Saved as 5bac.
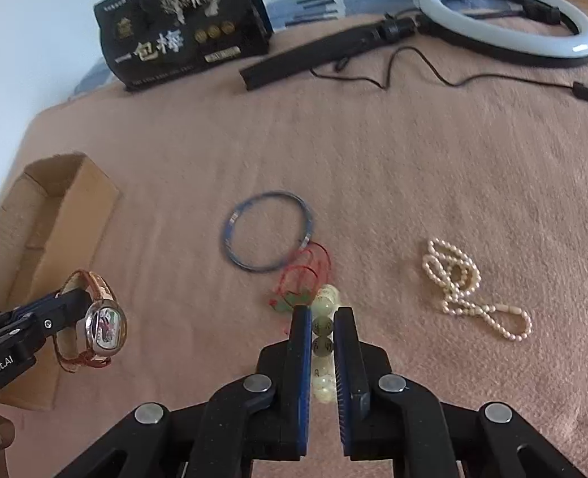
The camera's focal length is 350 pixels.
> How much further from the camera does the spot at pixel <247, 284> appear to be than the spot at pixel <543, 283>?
approx. 2.6 in
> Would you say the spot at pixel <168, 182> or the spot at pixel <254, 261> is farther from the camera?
the spot at pixel <168, 182>
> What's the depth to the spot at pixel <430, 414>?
approx. 2.4 in
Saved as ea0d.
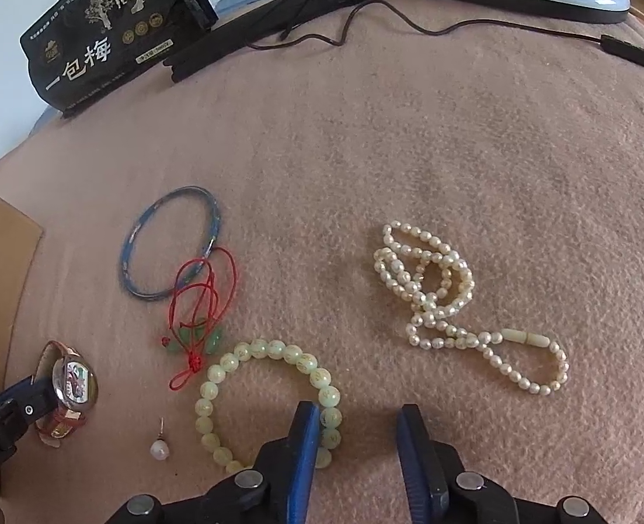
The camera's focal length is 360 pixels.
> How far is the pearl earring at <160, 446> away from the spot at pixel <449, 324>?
approx. 5.2 in
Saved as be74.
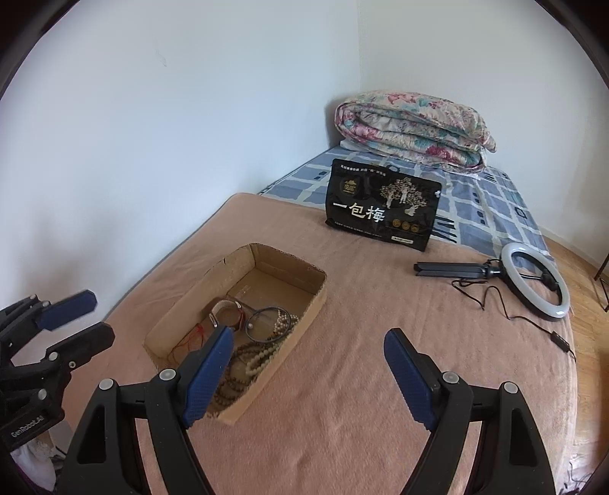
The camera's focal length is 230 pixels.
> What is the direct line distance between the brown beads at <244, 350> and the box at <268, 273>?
approx. 6.3 in
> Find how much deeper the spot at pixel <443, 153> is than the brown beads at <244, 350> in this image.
approx. 19.5 in
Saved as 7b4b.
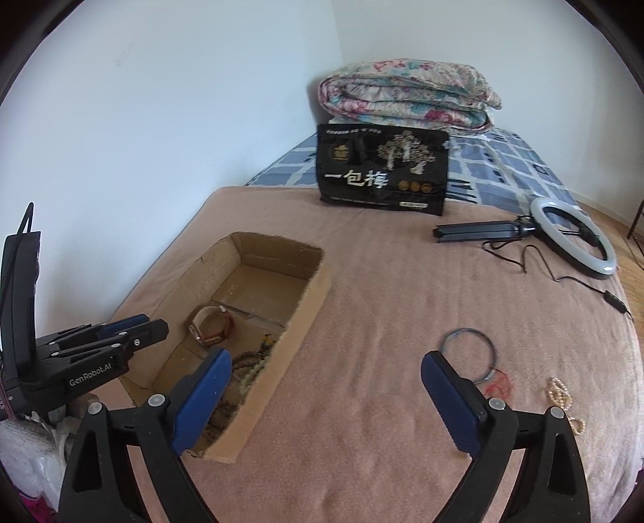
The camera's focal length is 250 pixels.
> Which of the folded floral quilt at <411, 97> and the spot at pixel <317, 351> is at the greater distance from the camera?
the folded floral quilt at <411, 97>
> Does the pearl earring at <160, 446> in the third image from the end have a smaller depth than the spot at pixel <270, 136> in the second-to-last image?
yep
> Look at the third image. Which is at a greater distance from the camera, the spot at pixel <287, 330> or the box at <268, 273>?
the box at <268, 273>
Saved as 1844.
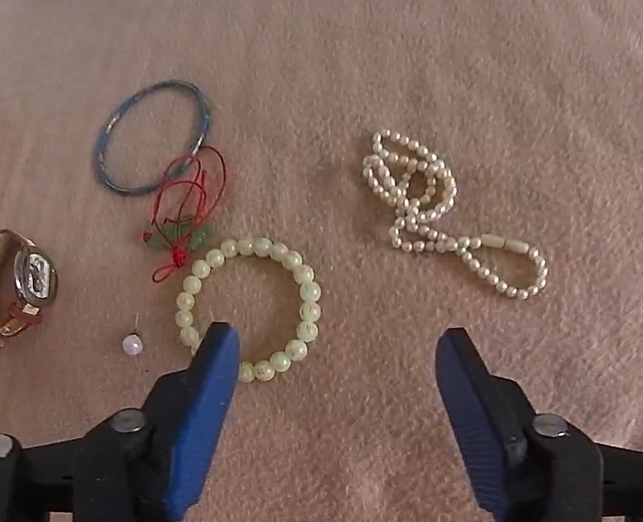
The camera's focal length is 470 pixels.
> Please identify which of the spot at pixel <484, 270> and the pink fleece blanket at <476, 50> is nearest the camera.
the spot at pixel <484, 270>
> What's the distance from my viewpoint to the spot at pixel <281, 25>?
approx. 9.2 in
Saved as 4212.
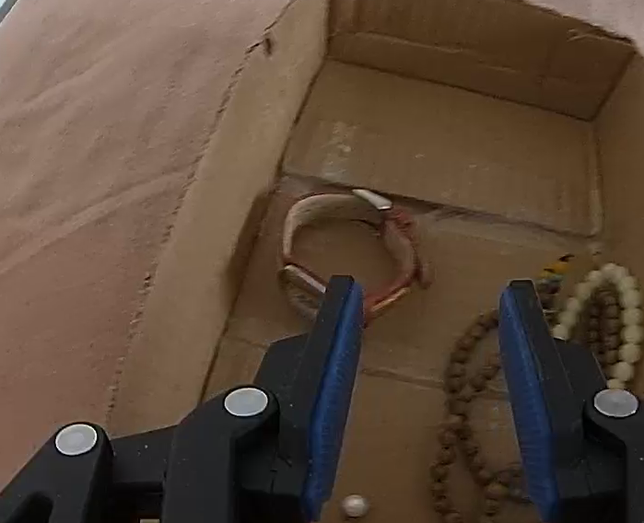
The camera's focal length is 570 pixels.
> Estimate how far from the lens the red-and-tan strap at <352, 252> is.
approx. 9.6 in
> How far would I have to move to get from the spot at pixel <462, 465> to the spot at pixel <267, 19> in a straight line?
approx. 10.1 in
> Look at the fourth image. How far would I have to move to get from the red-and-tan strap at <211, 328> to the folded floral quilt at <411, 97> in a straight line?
approx. 39.8 in
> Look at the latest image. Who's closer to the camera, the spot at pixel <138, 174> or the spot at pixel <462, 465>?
the spot at pixel <462, 465>
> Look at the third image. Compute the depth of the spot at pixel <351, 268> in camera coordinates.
approx. 17.3 in
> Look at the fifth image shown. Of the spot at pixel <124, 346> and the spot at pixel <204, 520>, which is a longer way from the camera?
the spot at pixel <124, 346>
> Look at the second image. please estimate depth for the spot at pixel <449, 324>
approx. 4.9 in
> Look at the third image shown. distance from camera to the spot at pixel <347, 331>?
approx. 13.4 in
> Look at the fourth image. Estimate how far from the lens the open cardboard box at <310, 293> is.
approx. 10.0 in
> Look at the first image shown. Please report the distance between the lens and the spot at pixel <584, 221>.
approx. 7.5 in
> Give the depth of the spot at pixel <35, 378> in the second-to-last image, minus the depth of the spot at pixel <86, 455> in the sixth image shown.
4.7 in
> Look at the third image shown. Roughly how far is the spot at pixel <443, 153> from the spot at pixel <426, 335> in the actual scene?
approx. 34.4 in
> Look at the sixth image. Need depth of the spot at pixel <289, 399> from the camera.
approx. 3.7 in
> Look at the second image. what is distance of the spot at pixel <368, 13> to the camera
approx. 10.0 in
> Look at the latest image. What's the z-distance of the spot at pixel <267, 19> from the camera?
approx. 12.2 in
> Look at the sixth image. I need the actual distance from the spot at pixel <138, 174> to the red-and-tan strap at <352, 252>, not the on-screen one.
approx. 4.3 in
